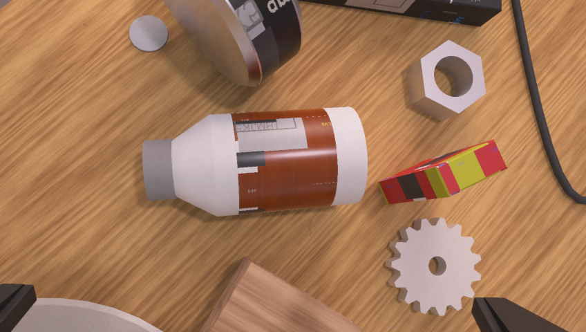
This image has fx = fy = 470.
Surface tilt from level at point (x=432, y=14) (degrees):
90
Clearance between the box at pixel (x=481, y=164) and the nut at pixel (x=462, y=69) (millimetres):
29
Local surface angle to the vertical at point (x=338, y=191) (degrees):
41
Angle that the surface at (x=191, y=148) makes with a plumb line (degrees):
53
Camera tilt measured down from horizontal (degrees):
78
